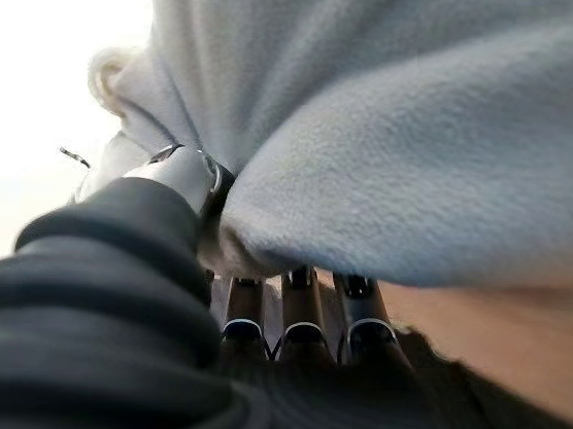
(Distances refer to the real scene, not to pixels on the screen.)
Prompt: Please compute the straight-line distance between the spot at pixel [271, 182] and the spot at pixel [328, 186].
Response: ~0.016 metres.

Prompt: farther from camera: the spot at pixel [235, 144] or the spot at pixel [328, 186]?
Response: The spot at pixel [235, 144].

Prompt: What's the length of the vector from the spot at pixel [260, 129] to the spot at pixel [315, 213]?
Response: ~0.031 metres.

